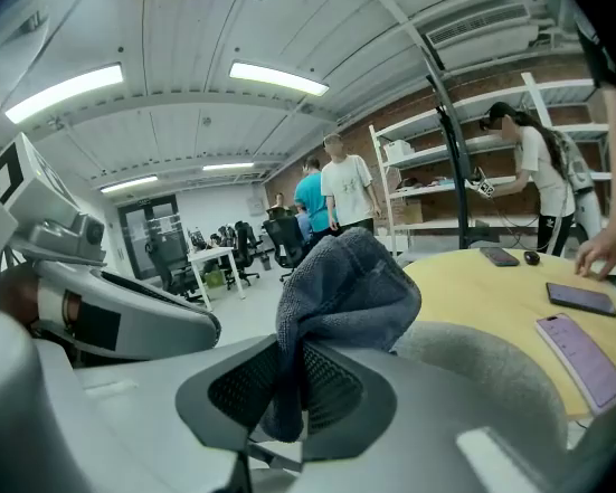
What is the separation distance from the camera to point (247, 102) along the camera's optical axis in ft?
6.05

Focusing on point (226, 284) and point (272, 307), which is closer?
point (272, 307)

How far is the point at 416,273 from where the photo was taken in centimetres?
41.4

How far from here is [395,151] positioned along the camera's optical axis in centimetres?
182.8

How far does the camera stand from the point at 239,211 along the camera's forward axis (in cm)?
531.3

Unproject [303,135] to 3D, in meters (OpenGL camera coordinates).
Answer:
(-0.070, 2.618, -3.608)

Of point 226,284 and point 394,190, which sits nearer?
point 394,190

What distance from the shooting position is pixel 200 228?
4.62m

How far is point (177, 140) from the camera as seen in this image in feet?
7.36

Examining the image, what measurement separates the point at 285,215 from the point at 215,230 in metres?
3.80

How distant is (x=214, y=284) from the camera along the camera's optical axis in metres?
3.02

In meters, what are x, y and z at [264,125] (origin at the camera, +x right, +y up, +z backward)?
(-0.800, 2.343, -2.810)

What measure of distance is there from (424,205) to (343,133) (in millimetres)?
2018

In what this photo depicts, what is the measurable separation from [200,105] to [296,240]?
219.7 cm

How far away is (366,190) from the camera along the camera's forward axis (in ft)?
5.20

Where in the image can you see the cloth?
(348, 285)

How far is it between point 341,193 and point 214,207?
4.63m

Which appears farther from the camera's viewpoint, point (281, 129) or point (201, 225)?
point (201, 225)
